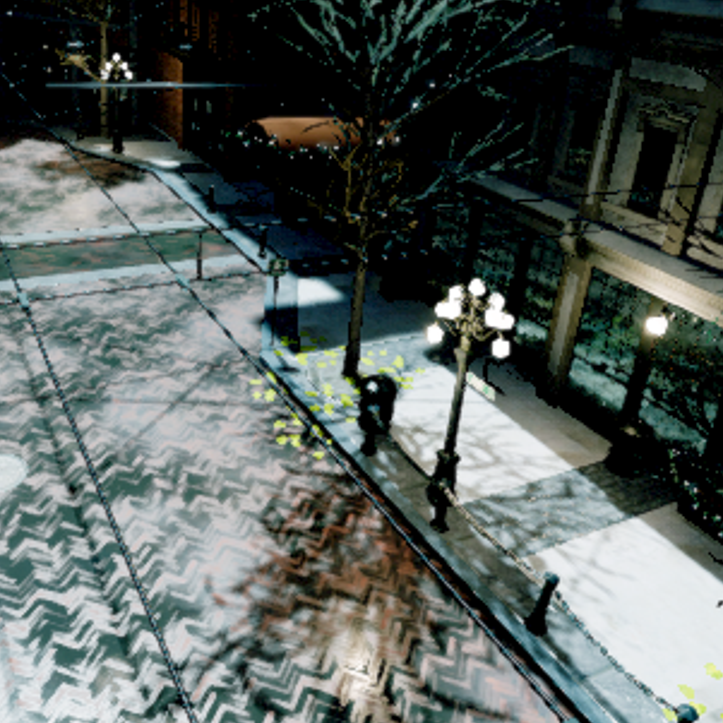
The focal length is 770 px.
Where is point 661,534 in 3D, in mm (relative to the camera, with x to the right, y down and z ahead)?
(4452, 2498, 12312)

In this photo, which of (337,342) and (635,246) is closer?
(635,246)

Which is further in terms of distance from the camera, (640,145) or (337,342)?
(337,342)

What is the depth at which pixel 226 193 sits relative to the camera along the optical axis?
25290 millimetres

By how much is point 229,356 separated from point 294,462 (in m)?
3.71

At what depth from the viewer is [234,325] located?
56.0ft

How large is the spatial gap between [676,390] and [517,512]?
335cm

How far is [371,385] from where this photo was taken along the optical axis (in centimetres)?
1335

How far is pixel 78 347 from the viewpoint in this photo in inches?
608

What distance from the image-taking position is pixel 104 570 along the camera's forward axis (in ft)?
34.2

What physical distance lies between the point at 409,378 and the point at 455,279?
3443mm

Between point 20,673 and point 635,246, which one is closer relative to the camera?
point 20,673

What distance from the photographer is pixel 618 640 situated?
1038 centimetres

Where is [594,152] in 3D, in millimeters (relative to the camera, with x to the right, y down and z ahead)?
(3955, -3637, 13149)

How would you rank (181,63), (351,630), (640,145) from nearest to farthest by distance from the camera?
(351,630), (640,145), (181,63)

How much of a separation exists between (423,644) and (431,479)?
7.92 ft

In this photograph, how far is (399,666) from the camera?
9743mm

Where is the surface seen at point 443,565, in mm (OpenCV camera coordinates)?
(1093, 2769, 11268)

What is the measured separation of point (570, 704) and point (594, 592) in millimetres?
1902

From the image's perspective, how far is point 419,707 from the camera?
9.30m

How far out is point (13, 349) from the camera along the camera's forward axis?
15.1 m

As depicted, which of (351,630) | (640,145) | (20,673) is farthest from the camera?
(640,145)

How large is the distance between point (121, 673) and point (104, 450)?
4349 millimetres
